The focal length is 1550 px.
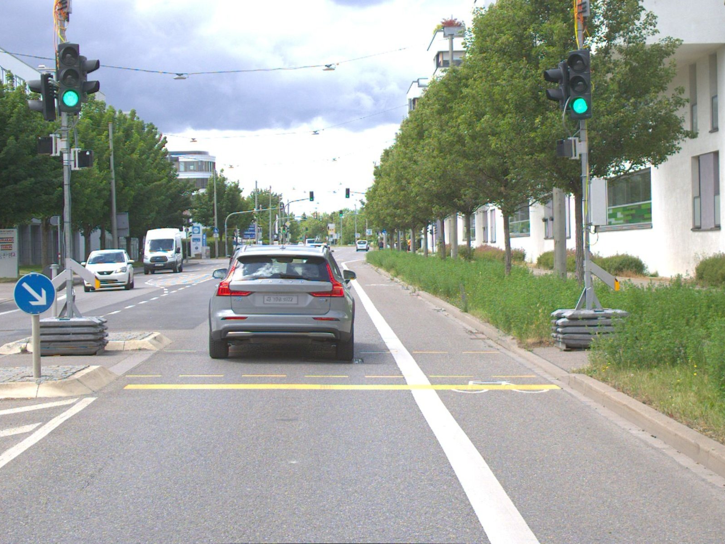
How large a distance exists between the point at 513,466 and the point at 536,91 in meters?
16.6

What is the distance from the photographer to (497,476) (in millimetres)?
10290

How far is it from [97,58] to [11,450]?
10.4 metres

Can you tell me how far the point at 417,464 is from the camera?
1085 cm

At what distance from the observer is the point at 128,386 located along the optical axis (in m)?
16.5

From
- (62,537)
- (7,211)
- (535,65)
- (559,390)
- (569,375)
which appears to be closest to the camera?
(62,537)

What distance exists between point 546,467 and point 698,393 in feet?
11.8

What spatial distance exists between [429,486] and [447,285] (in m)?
29.9

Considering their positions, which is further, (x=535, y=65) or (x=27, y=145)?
(x=27, y=145)

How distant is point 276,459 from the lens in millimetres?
11007

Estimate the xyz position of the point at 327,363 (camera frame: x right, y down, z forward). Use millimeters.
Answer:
(-431, 1131, 19295)

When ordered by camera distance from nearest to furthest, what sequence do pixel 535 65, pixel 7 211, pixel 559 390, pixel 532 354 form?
1. pixel 559 390
2. pixel 532 354
3. pixel 535 65
4. pixel 7 211

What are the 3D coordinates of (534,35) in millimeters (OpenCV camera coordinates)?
(3021, -4127, 27312)

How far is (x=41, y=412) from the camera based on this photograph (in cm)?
1393

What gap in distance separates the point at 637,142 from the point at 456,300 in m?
10.1

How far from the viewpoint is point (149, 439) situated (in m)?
12.2

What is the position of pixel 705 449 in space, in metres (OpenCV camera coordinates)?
(2.39, 1.22, 10.85)

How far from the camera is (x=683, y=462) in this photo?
36.0 ft

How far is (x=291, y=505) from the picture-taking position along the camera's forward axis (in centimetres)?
904

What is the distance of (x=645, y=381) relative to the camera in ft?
49.8

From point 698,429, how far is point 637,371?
4371mm

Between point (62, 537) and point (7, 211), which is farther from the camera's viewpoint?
point (7, 211)

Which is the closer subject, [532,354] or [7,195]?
[532,354]
